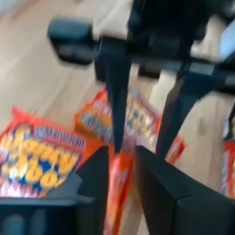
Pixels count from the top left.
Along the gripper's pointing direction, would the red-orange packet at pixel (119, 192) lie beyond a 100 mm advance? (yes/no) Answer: No
